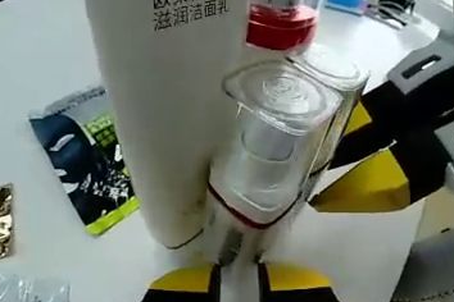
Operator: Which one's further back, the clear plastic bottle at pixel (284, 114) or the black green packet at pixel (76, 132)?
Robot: The black green packet, I'd say.
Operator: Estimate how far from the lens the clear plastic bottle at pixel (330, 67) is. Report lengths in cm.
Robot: The camera is 8.1 centimeters from the clear plastic bottle at pixel (330, 67).
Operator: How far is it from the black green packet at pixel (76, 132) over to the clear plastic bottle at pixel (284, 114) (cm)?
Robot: Straight line: 20.3 centimeters.
